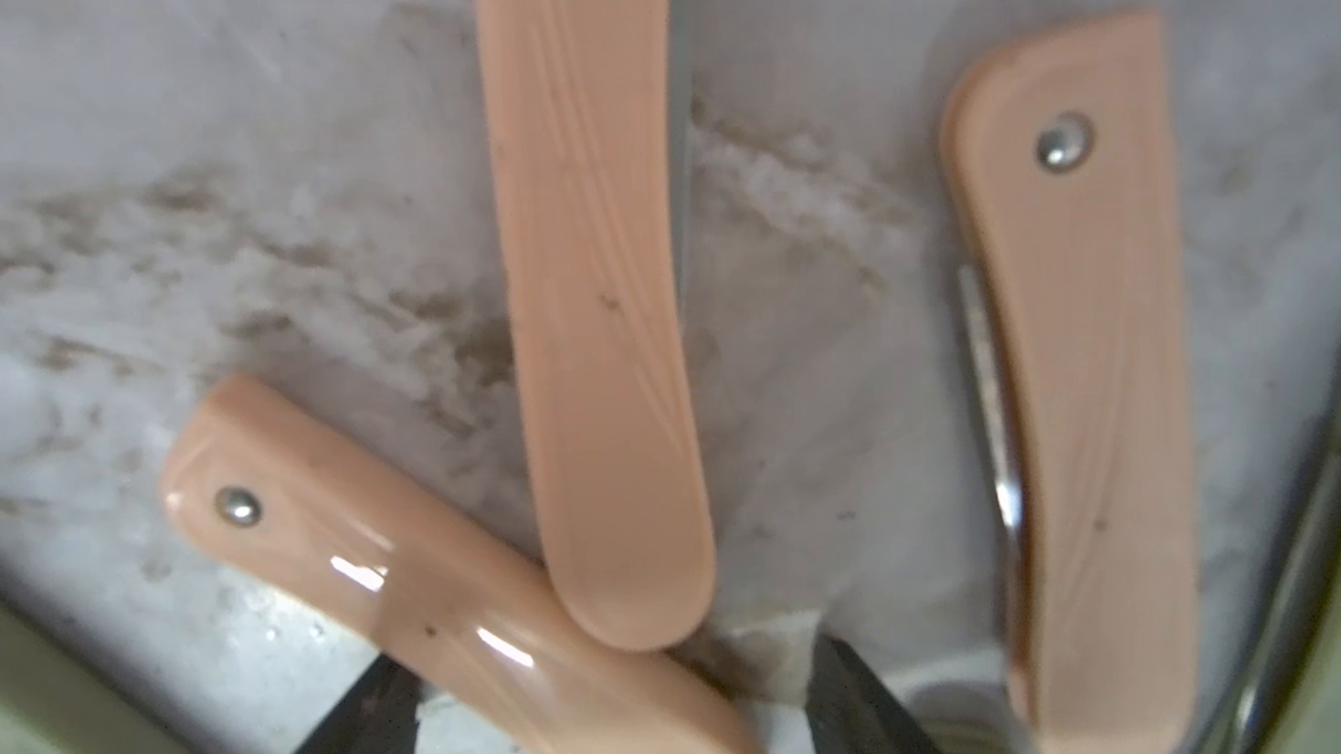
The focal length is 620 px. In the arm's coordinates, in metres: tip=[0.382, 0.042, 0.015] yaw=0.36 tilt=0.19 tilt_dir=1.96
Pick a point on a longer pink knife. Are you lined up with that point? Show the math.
Longer pink knife: at (587, 254)
Where the gripper would land: (622, 678)
Offset right in the picture ≈ -0.004 m
Offset up in the picture ≈ 0.063 m
Picture right, in the arm's axes = (cos(yaw), sin(yaw)) = (cos(0.36), sin(0.36)) = (0.936, 0.352)
Picture up, in the arm's axes = (-sin(yaw), cos(yaw)) = (-0.352, 0.936)
Move = offset right × picture right + offset up × picture up = -0.004 × (0.936, 0.352) + 0.063 × (-0.352, 0.936) = (-0.026, 0.058) m
New position = tip + move = (0.382, 0.042) + (-0.026, 0.058) = (0.356, 0.100) m
Distance to move = √((-0.026)² + 0.058²) = 0.064 m
Lined up (within 0.02 m)? 0.064 ≥ 0.02, so no
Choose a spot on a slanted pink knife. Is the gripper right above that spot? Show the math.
Slanted pink knife: at (466, 626)
Where the gripper would land: (622, 678)
Offset right in the picture ≈ -0.021 m
Offset up in the picture ≈ 0.016 m
Picture right, in the arm's axes = (cos(yaw), sin(yaw)) = (cos(0.36), sin(0.36)) = (0.936, 0.352)
Picture up, in the arm's axes = (-sin(yaw), cos(yaw)) = (-0.352, 0.936)
Move = offset right × picture right + offset up × picture up = -0.021 × (0.936, 0.352) + 0.016 × (-0.352, 0.936) = (-0.025, 0.008) m
New position = tip + move = (0.382, 0.042) + (-0.025, 0.008) = (0.357, 0.050) m
Distance to move = √((-0.025)² + 0.008²) = 0.026 m
Lined up (within 0.02 m)? 0.026 ≥ 0.02, so no
